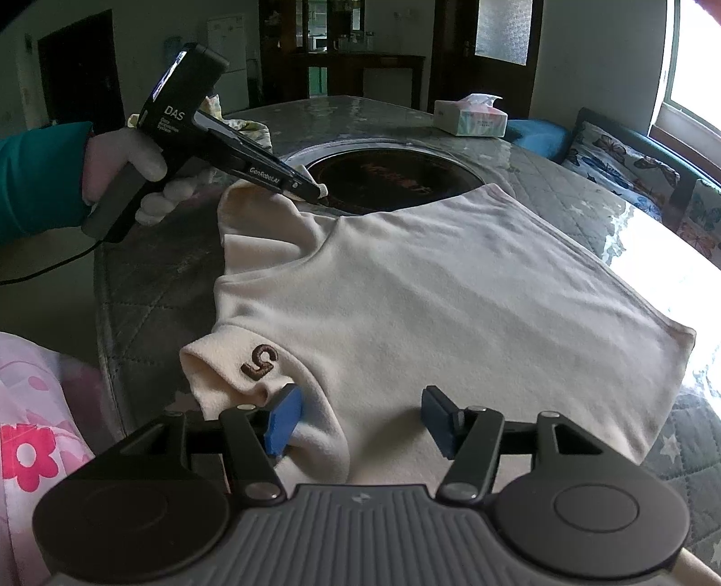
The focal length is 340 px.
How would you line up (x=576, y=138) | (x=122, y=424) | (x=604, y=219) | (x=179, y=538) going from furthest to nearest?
(x=576, y=138)
(x=604, y=219)
(x=122, y=424)
(x=179, y=538)

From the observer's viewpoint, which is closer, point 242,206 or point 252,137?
point 242,206

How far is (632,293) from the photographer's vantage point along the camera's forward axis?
23.4 cm

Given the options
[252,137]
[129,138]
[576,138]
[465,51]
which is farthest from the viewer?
[465,51]

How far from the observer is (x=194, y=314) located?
21.7 centimetres

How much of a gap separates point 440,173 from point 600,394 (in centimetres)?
33.5

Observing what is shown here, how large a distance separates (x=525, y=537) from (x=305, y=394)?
0.440 feet

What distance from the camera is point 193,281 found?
0.242m

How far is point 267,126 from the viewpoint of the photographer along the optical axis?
1.946 feet

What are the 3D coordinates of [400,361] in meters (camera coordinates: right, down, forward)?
(0.022, 0.038, 0.182)

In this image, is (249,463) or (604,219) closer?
(249,463)

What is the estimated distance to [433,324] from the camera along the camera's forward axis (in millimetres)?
203

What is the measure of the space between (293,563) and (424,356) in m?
0.156

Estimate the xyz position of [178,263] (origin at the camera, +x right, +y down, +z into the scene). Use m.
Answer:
(-0.157, -0.027, 0.260)

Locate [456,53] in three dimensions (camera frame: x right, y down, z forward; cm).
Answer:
(73.4, -187.0, 204.5)

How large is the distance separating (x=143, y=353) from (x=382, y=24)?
3054mm

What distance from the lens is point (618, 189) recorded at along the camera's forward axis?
1.152 metres

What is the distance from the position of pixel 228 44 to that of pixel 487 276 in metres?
4.616

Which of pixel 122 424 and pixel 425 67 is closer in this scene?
pixel 122 424

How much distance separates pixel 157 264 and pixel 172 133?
0.394 ft

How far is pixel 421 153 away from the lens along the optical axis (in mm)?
466

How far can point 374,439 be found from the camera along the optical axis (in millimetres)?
147

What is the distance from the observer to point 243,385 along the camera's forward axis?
160mm
